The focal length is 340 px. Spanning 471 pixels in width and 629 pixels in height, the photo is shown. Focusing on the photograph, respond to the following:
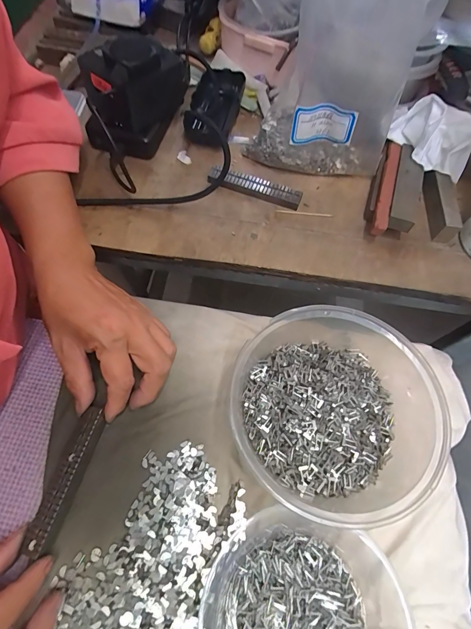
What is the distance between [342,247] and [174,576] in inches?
11.92

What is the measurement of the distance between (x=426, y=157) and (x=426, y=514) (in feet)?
1.056

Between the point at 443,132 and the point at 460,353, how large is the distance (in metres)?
0.247

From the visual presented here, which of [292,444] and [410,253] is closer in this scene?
[292,444]

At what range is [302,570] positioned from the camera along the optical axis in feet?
0.748

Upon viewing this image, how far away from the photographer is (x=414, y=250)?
1.098ft

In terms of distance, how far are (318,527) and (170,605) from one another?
0.111 m

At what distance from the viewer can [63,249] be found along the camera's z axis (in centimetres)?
26.3

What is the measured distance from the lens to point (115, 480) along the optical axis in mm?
253

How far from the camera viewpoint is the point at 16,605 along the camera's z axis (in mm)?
192

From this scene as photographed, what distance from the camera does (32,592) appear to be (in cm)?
20.0

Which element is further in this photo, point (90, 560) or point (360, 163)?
point (360, 163)

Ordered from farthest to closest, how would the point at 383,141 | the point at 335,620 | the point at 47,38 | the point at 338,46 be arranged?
1. the point at 47,38
2. the point at 383,141
3. the point at 338,46
4. the point at 335,620

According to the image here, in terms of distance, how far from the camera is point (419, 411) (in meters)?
0.242

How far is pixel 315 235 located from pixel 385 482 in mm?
223

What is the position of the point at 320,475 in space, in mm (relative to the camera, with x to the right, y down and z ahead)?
(57, 108, 228)

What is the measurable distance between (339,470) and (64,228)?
0.278m

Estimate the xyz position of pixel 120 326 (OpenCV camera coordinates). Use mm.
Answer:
(-83, 9, 245)

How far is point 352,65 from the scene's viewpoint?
1.044 feet

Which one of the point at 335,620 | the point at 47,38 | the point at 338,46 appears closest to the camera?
the point at 335,620

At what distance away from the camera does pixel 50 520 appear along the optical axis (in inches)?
9.03

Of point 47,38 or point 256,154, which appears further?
point 47,38

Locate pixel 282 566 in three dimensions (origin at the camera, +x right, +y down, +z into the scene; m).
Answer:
(0.032, 0.171, 0.230)
